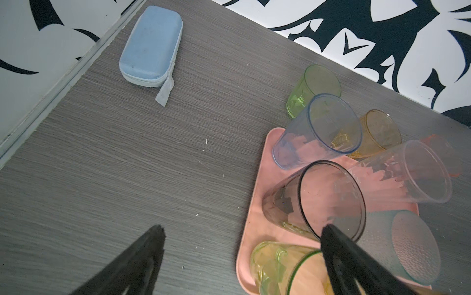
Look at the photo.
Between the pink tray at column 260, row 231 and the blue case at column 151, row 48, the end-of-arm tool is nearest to the pink tray.
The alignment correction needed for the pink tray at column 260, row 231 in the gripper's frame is 0.035 m right and 0.166 m down.
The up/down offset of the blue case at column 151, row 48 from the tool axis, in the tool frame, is 0.094 m up.
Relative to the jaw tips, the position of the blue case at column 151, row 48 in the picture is higher.
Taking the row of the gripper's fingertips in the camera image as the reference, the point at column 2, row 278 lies below it.
